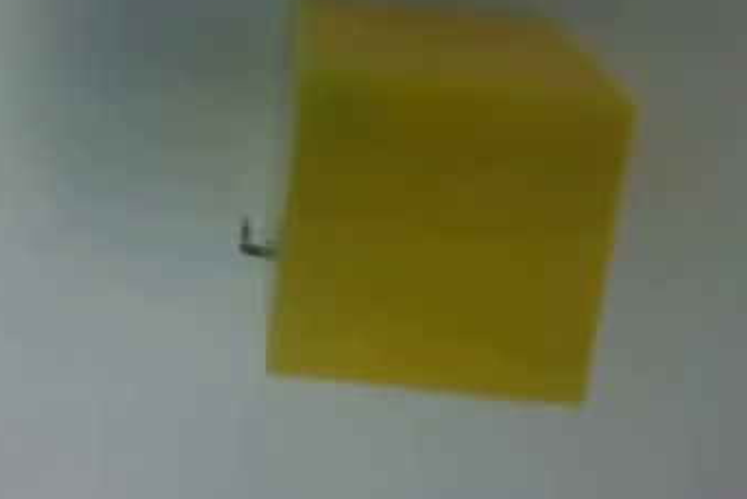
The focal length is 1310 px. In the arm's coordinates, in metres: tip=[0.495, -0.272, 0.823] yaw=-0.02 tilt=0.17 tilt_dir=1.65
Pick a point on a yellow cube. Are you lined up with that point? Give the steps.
Yellow cube: at (441, 195)
Going straight down, the gripper lands at: (304, 270)
Error right in the picture ≈ 0.016 m
Error up in the picture ≈ 0.009 m
Picture right, in the arm's axes = (cos(yaw), sin(yaw)) = (cos(-0.02), sin(-0.02)) = (1.000, -0.020)
Picture up, in the arm's axes = (-sin(yaw), cos(yaw)) = (0.020, 1.000)
Move = error right * picture right + error up * picture up = 0.016 * (1.000, -0.020) + 0.009 * (0.020, 1.000) = (0.016, 0.009) m
New position = tip + move = (0.495, -0.272) + (0.016, 0.009) = (0.511, -0.263) m
Length of the move = sqrt(0.016^2 + 0.009^2) = 0.018 m
Lined up (within 0.02 m)? 0.018 < 0.02, so yes
